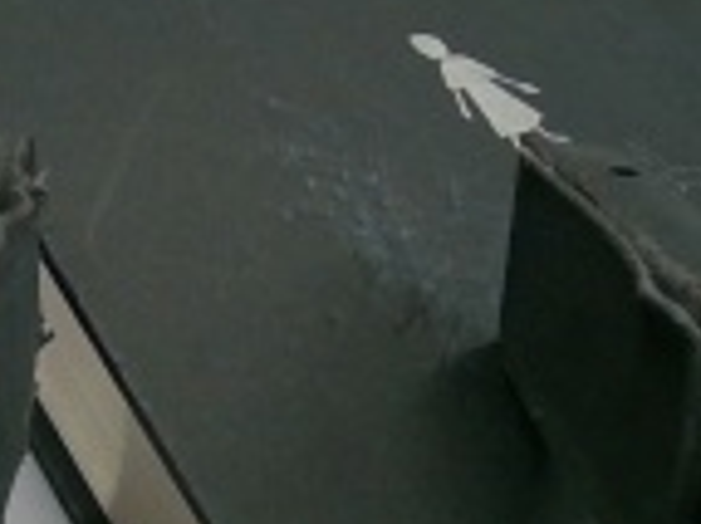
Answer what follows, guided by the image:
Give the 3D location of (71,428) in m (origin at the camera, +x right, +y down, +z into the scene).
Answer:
(-0.034, 0.020, 0.128)

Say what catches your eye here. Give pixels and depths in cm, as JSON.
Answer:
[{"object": "black book", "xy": [311, 36], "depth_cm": 18.4}]

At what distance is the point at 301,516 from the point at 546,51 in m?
0.126

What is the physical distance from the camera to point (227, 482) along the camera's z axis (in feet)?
0.329

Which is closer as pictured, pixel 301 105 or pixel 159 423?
pixel 159 423

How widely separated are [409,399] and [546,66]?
0.096 metres

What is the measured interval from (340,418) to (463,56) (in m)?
0.097

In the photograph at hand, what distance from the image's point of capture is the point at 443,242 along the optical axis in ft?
0.513

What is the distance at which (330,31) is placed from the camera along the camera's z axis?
7.35 inches

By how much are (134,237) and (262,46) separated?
59mm

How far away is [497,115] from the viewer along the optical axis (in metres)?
0.185

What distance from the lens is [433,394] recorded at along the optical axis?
0.407 ft

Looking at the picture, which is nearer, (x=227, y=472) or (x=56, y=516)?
(x=227, y=472)

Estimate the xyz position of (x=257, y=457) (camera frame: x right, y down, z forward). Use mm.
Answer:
(-9, 19, 104)

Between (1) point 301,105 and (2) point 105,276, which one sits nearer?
(2) point 105,276

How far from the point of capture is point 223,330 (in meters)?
0.121

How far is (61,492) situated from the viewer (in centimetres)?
14.3

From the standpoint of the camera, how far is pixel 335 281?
0.139 metres
